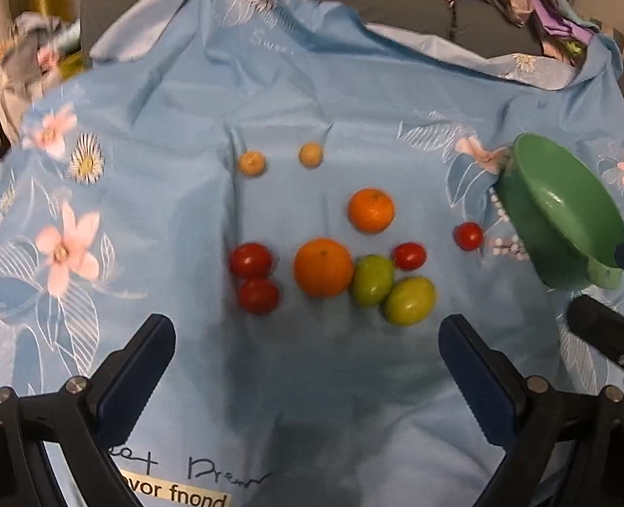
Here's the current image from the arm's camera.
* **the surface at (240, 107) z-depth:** 335 millimeters
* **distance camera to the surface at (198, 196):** 255 millimeters
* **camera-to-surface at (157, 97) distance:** 344 millimeters
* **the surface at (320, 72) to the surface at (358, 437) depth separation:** 266 millimeters
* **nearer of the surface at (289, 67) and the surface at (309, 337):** the surface at (309, 337)
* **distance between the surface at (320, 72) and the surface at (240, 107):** 181 millimeters
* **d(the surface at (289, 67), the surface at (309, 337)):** 375 millimeters
